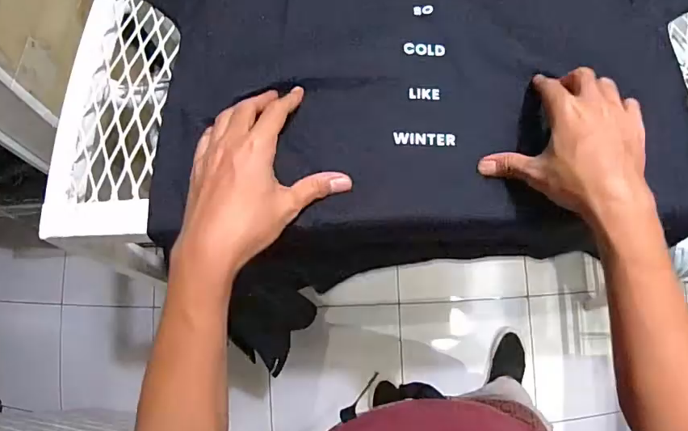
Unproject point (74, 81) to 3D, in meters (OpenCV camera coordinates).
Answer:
(-0.314, -0.151, 0.498)

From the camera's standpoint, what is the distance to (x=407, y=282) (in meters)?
1.459

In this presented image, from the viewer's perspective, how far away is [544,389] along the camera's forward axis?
53.51 inches

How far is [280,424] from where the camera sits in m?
1.380

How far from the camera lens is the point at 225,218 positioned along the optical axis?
35.1 cm

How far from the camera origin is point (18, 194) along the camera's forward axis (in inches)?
41.43

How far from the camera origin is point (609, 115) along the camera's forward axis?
1.123 ft

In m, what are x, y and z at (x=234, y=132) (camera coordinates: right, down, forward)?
(-0.089, -0.067, 0.392)

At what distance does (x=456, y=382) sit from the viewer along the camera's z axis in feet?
4.460

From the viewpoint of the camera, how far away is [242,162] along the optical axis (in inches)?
14.40

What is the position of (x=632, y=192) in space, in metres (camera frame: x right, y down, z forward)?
(0.200, -0.017, 0.306)

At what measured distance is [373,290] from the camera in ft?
4.726
